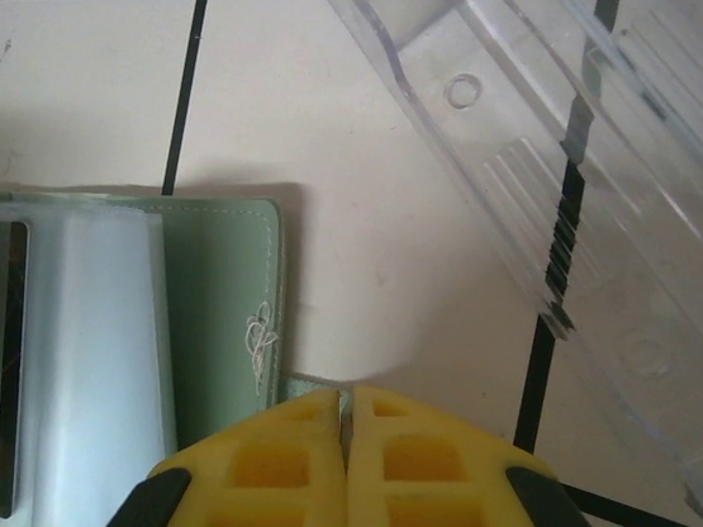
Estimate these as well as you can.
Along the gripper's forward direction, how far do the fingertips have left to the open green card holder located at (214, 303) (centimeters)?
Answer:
3.7cm
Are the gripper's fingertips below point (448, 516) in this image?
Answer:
no
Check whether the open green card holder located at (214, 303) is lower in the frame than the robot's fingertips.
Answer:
no
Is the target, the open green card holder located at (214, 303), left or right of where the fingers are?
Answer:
left
